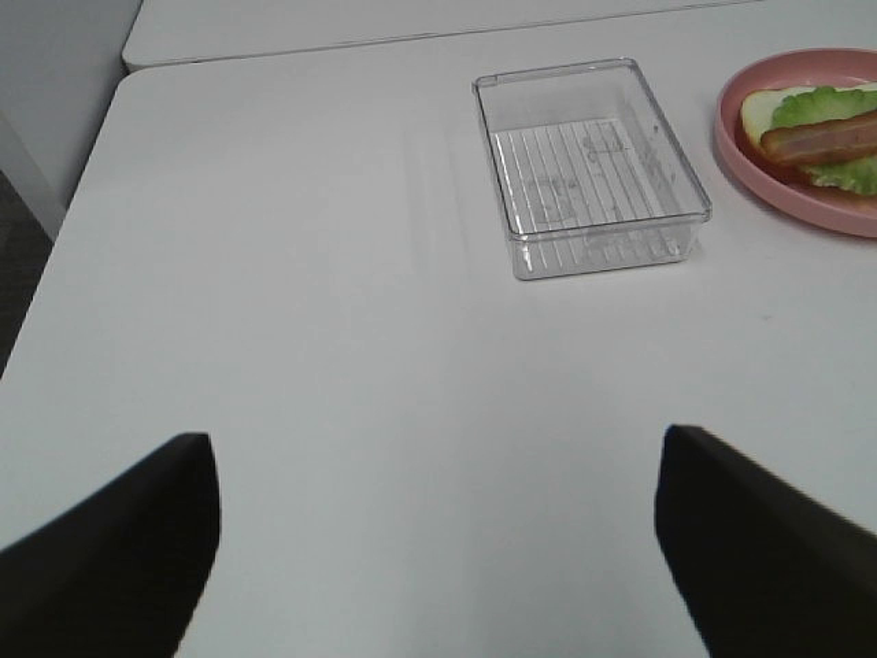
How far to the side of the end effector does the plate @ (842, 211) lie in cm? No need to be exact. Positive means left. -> -28
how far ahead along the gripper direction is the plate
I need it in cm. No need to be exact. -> 35
